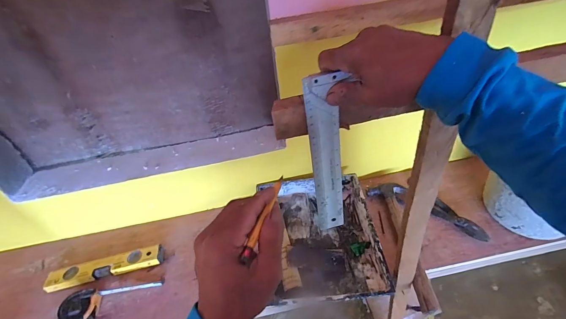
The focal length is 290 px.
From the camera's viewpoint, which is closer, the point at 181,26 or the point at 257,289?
the point at 257,289

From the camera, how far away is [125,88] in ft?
2.380

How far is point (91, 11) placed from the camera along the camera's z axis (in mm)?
605

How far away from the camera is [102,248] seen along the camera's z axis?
813mm

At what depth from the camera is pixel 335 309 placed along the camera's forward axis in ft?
4.137

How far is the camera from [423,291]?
633mm

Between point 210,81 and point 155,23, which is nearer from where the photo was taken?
point 155,23

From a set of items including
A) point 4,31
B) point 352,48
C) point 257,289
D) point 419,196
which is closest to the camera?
point 257,289

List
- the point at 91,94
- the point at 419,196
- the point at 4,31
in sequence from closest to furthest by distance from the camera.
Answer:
the point at 419,196 < the point at 4,31 < the point at 91,94

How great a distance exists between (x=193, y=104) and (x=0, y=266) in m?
0.747

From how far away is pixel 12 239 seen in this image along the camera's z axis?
810mm

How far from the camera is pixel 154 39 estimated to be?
0.659 meters

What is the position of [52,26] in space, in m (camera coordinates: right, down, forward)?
(-0.491, -0.282, 0.608)

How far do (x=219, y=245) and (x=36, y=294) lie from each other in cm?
84.9

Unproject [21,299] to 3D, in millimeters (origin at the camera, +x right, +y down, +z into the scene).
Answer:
(-689, 368, 753)

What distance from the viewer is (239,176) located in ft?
3.406

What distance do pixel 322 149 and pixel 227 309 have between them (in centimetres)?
21.3

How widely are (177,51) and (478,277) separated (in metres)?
1.550

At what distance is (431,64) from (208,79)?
23.94 inches

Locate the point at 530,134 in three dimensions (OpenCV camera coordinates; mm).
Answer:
(187, -19, 215)

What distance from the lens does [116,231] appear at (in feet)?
2.737

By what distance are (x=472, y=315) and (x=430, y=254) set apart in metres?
0.849

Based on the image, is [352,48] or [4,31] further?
[4,31]
